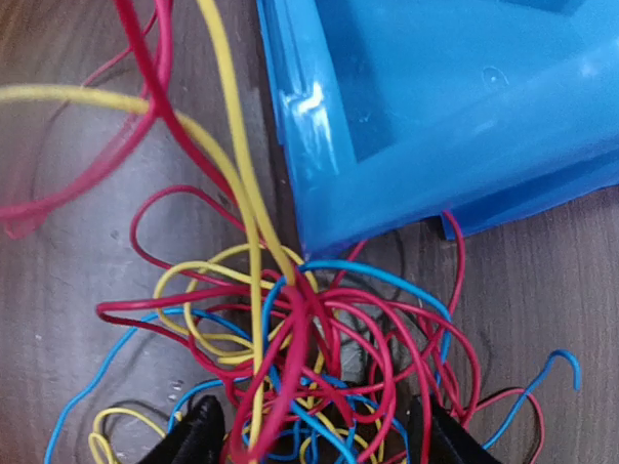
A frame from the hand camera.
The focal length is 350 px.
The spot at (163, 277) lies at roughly 12.2 centimetres from the camera.
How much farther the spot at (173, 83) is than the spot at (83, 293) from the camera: 2.0 centimetres.
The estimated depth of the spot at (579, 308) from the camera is 13.2 centimetres.
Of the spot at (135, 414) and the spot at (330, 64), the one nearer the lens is the spot at (330, 64).
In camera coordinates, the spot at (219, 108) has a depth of 13.9 centimetres.
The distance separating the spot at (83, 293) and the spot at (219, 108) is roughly 9.7 centimetres.
